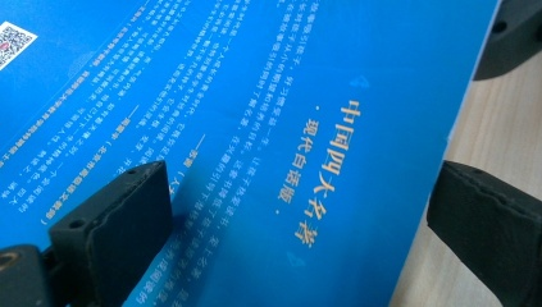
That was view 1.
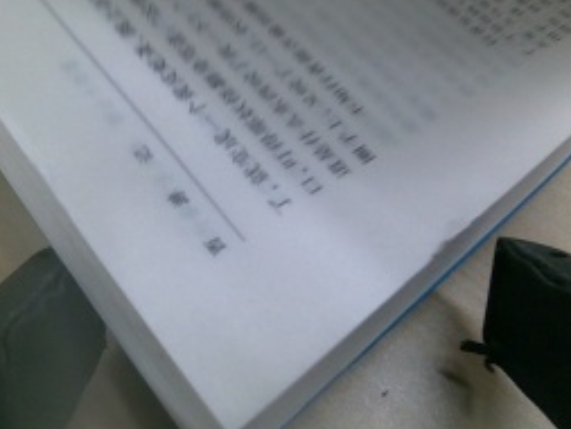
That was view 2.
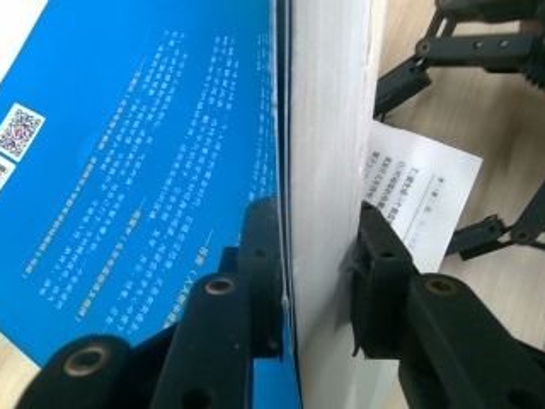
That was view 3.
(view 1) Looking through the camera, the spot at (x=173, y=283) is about 98 millimeters away.
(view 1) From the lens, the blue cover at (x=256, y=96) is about 138 millimeters away.
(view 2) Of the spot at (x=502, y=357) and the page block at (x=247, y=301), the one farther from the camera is the spot at (x=502, y=357).
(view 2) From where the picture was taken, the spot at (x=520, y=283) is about 84 millimeters away.
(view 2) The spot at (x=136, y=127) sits 76 millimeters from the camera.
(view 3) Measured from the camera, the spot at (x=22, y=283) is 206 millimeters away.
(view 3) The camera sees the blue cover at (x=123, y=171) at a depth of 219 millimeters.
